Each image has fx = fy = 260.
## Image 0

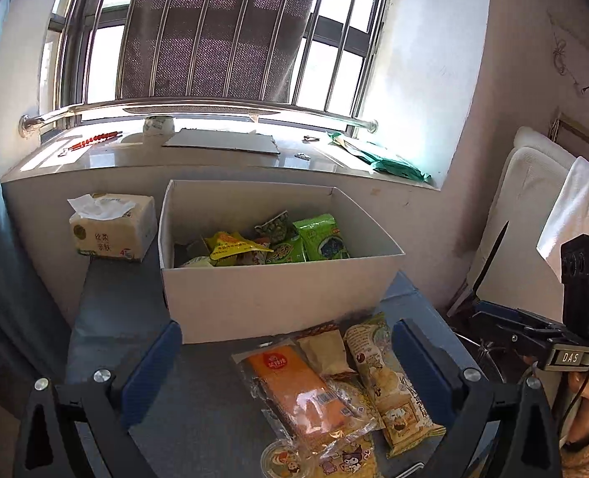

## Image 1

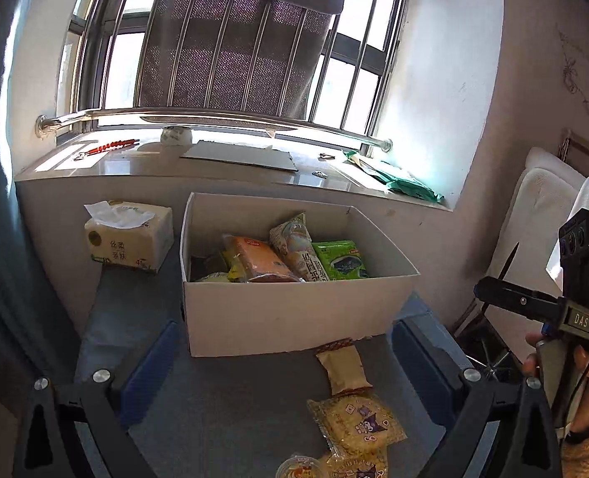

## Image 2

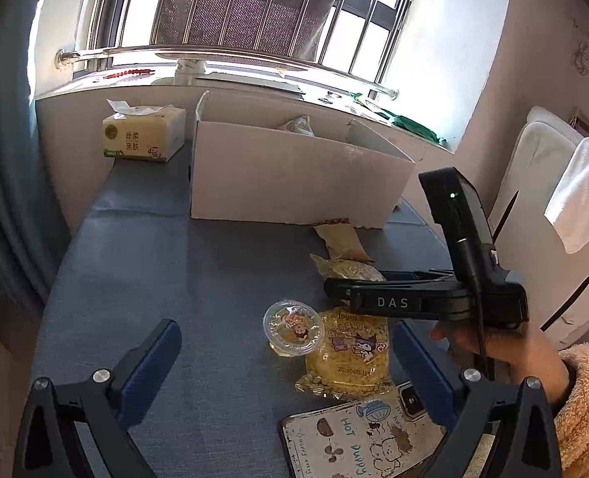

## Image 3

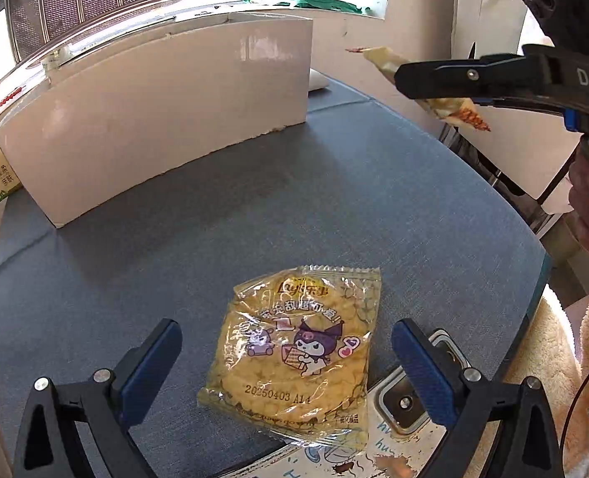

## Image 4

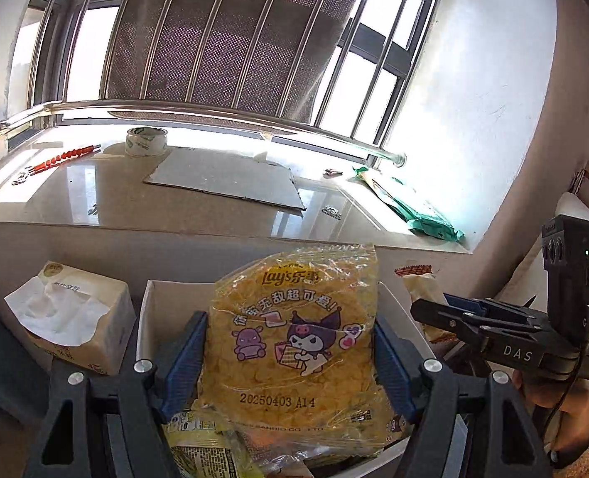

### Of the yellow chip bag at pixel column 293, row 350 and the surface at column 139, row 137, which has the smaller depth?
The yellow chip bag at pixel column 293, row 350.

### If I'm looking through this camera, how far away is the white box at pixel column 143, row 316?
179 mm.

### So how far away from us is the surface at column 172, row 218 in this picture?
307 mm.

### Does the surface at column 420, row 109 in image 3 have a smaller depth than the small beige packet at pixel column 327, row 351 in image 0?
No.

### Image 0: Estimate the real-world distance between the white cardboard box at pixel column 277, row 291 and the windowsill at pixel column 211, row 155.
362 mm.

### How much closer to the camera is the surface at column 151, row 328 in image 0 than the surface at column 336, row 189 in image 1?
273 mm.

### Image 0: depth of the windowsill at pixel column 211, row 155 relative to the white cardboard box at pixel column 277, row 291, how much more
234 mm.

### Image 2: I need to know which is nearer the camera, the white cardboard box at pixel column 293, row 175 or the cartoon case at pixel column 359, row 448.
The cartoon case.

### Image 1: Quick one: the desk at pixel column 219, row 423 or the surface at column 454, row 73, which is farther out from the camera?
The surface at column 454, row 73.

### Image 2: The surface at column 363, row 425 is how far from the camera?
147 mm.

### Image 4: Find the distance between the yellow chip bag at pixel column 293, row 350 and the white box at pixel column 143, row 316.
152 mm.

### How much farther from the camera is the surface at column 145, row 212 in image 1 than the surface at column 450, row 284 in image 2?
209 mm.

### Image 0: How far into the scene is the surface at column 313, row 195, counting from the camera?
445 mm.

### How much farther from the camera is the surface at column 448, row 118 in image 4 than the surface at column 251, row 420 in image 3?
560 mm.

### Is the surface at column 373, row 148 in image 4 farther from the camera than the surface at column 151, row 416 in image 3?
Yes.

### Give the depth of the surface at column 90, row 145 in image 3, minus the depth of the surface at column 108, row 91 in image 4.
-318 mm.

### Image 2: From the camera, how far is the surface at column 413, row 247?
376 mm.

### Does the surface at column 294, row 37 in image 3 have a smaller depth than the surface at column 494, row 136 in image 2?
Yes.

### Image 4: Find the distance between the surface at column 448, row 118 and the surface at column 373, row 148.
289 mm.

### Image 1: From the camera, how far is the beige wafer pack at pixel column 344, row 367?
277 mm.

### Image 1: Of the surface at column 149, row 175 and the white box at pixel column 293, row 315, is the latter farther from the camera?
No.

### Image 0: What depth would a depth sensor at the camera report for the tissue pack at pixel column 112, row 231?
311 mm.

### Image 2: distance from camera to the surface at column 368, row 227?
376 mm.

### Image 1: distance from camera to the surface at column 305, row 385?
264 mm.

